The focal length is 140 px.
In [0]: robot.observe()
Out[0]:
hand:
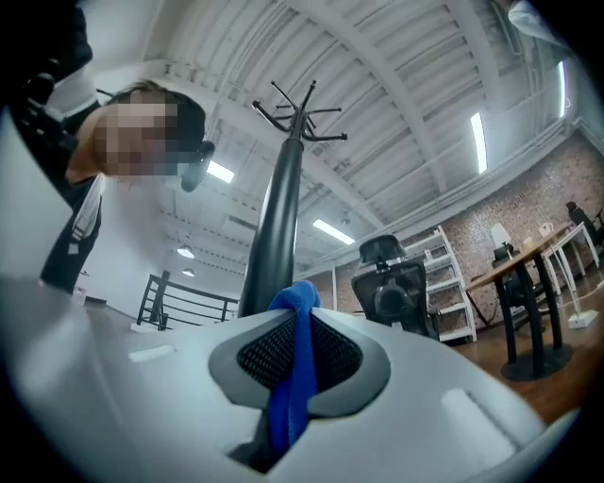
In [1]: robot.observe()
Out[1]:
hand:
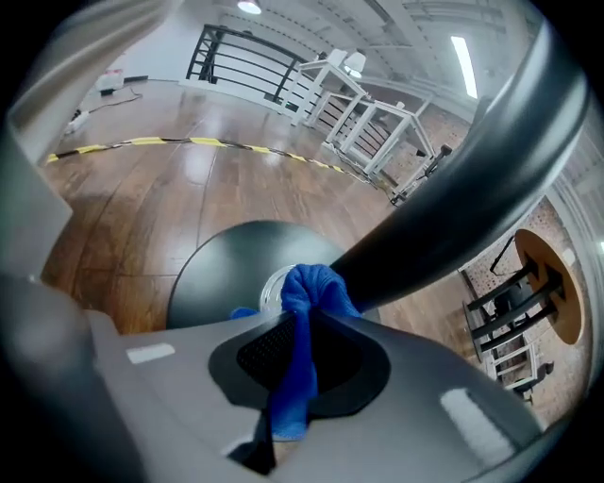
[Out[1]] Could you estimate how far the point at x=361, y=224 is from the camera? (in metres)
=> approximately 0.47 m
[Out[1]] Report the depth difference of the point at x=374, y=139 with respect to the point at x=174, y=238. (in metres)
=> approximately 2.76 m
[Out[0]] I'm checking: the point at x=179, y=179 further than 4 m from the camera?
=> no
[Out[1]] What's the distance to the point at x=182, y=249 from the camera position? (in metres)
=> approximately 0.15 m
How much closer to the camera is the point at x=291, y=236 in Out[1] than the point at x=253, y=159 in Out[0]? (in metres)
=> 2.03 m
